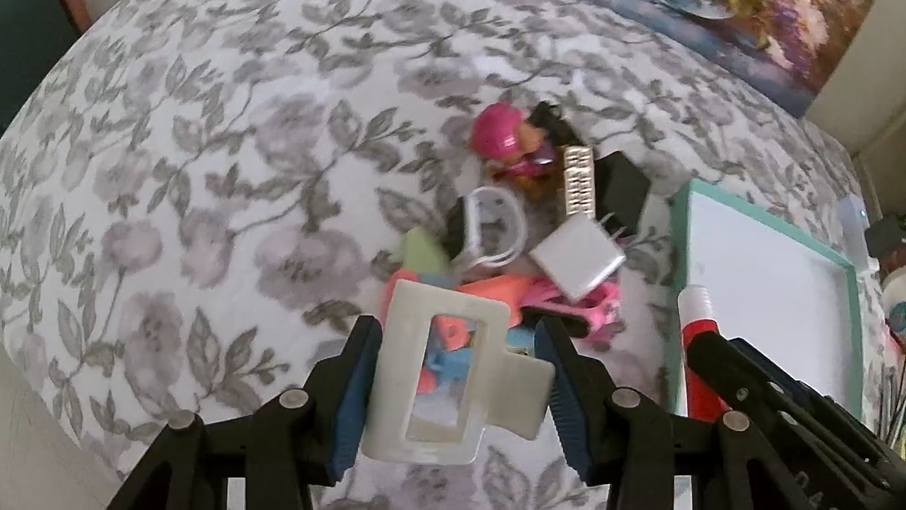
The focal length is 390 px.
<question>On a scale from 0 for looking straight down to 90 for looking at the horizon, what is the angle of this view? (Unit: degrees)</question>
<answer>23°</answer>
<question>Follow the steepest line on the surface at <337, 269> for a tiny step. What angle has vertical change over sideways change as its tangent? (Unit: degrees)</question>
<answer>0°</answer>
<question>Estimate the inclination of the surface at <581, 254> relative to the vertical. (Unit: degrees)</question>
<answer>68°</answer>
